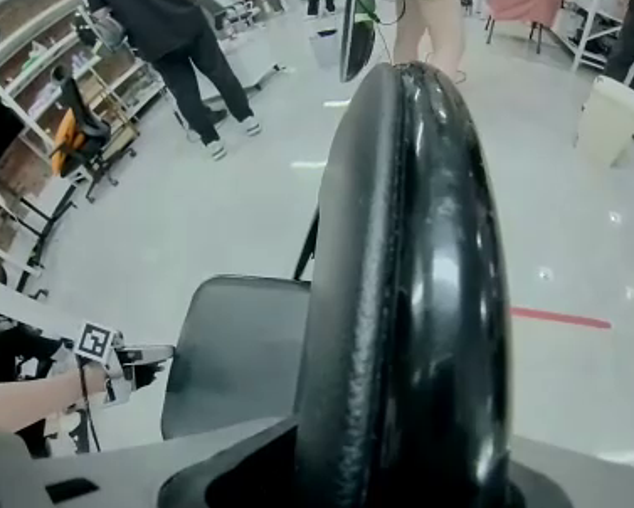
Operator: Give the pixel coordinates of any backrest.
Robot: (404, 256)
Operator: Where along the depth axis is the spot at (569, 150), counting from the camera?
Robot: 928 millimetres
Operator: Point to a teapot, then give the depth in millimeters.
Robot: This image doesn't seem to have a teapot in it.
